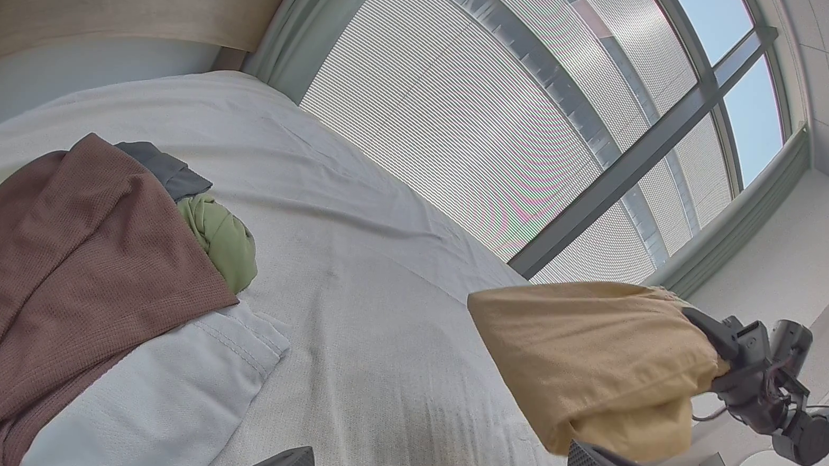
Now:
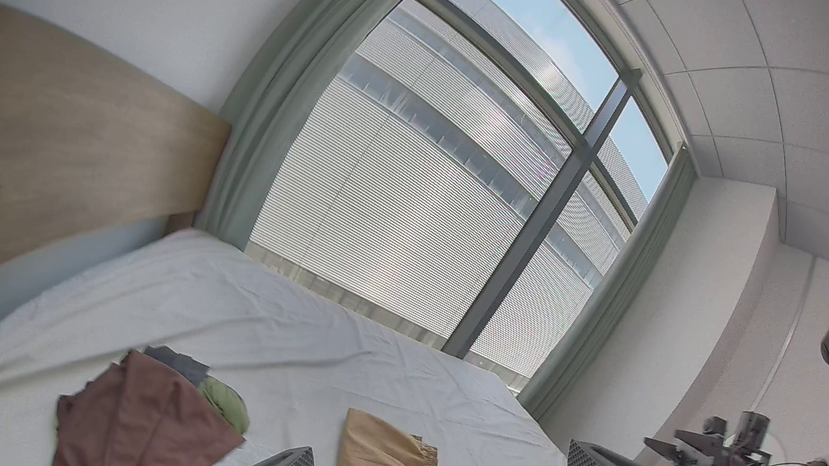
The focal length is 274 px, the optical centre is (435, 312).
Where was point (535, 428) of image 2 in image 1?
hidden
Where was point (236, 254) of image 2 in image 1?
[289, 104]
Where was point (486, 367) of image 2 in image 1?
hidden
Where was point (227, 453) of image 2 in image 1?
[193, 319]
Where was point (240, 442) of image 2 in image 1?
[228, 304]
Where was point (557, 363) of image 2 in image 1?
hidden
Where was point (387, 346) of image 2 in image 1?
[457, 240]
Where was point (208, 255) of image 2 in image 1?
[254, 95]
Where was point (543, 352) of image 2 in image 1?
hidden
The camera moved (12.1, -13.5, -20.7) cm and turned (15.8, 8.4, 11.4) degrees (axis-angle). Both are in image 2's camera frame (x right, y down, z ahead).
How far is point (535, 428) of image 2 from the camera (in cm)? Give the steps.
Same point in image 1: hidden, so can't triangulate
Depth by eye ≈ 139.5 cm
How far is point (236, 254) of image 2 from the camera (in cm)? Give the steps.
Same point in image 1: (289, 104)
Lens distortion: too large to triangulate
Depth by eye ≈ 102.0 cm
